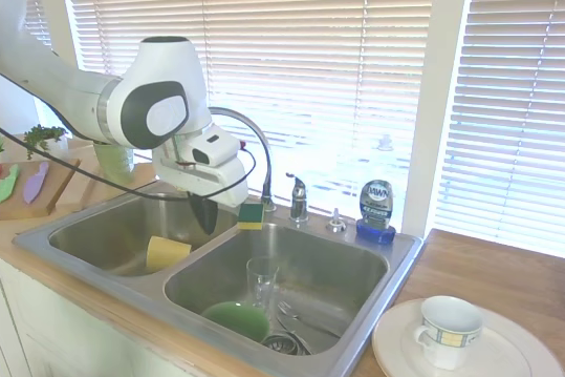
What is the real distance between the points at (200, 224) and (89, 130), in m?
0.27
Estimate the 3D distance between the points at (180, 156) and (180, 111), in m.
0.09
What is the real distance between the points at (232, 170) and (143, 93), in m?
0.18
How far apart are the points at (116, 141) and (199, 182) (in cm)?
16.3
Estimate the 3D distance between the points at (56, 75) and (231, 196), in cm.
28.8
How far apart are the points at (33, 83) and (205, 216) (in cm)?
33.5
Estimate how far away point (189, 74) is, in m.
0.57
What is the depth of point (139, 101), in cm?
50.6
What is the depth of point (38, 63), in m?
0.50
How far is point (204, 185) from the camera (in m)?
0.67
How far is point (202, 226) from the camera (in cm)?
75.9
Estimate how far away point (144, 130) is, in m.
0.52
